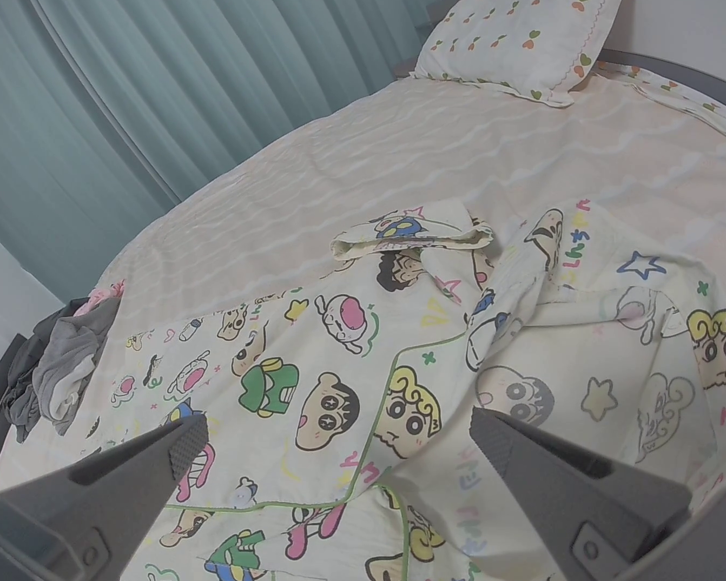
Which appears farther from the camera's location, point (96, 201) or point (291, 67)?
point (96, 201)

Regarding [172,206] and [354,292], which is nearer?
[354,292]

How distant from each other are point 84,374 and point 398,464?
1.911 feet

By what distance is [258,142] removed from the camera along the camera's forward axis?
1.235 m

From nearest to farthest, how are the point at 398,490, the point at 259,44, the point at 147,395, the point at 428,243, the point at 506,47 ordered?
the point at 398,490, the point at 428,243, the point at 147,395, the point at 506,47, the point at 259,44

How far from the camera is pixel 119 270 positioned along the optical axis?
0.828m

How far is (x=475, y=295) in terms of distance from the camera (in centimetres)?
16.8

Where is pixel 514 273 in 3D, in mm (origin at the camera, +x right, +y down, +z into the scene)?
(85, -9, 148)

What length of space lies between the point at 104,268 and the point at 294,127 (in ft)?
5.594

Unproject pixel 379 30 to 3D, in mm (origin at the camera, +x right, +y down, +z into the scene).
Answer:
(111, -1205, 999)

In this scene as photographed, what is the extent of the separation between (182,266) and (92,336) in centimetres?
25.4

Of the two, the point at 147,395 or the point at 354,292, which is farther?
the point at 147,395

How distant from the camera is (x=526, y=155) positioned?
275 millimetres

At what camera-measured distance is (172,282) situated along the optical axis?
1.506 feet

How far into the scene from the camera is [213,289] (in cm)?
36.3

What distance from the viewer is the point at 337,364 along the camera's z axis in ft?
0.630

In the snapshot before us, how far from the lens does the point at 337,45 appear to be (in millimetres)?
999

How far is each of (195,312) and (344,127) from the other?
0.608 m

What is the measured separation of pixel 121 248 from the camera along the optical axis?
1.451 metres

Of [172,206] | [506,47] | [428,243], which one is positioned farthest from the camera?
[172,206]

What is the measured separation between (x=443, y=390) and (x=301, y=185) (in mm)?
457

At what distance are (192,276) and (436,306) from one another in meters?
0.428

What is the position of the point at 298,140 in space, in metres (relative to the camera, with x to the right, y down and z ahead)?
(-0.202, -0.488, 0.824)
